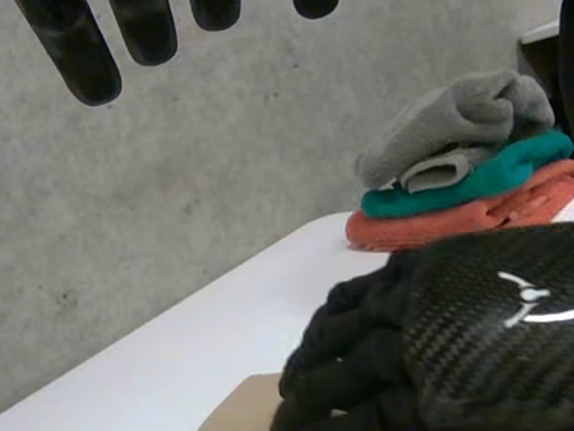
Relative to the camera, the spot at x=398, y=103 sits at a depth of 1.194 m.
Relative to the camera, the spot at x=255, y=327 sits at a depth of 0.604 m.
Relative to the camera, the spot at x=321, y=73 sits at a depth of 1.033 m.
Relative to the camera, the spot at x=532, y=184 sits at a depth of 0.603 m.
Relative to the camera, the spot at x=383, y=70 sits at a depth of 1.163 m.
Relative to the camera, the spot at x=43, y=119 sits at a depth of 0.690 m.
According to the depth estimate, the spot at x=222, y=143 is 0.870 m from the camera.
